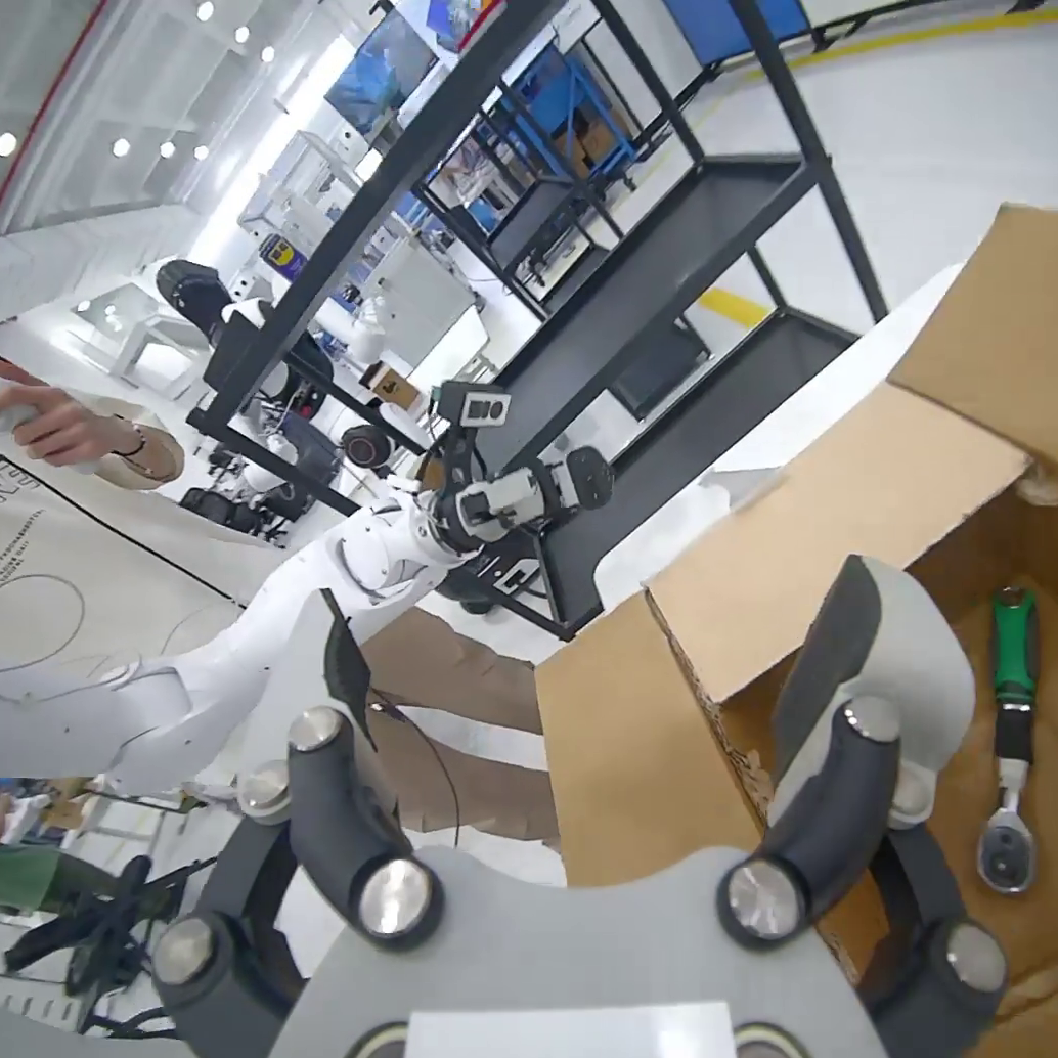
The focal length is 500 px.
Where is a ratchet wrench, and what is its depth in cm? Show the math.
Pixel: (1010, 737)
Edges: (1006, 587), (1006, 894)
Size in the image = 894 - 587 = 307 px
Actual size ≈ 19.3 cm
Depth = focal length × actual size / size in the image = 500 × 19.3 / 307 = 31.4 cm
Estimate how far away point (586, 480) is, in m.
0.457
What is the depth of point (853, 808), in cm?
6.5
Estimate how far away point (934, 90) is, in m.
1.653
